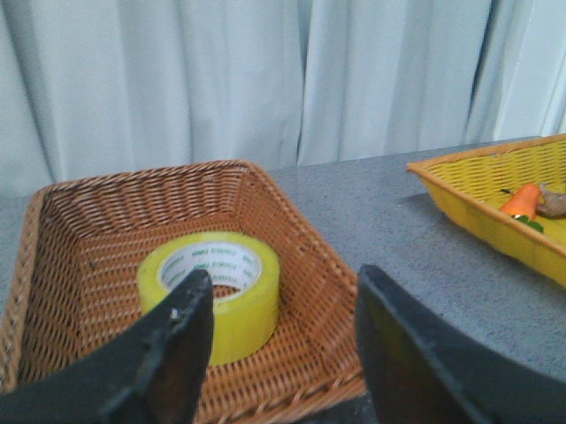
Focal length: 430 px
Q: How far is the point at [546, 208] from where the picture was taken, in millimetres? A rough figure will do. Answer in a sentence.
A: The point at [546, 208] lies at roughly 556 mm from the camera.
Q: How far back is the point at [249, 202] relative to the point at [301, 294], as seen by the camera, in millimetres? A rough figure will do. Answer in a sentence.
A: Subtracting the depth of the point at [301, 294] from that of the point at [249, 202] gives 122 mm.
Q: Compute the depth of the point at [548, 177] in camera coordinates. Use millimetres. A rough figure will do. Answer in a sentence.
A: The distance between the lens and the point at [548, 177] is 632 mm.
